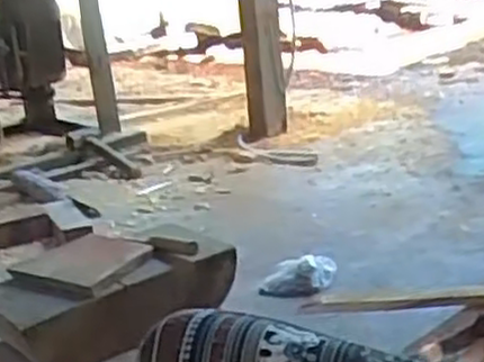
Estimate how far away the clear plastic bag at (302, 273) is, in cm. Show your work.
Endpoints: (264, 278), (336, 273)
Real size ≈ 14.4 cm
Apparent size = √((336 - 264)² + (278 - 273)²) = 72 px
Focal length ≈ 840 px
Distance = focal length × real size / apparent size = 840 × 14.4 / 72 = 168.0 cm
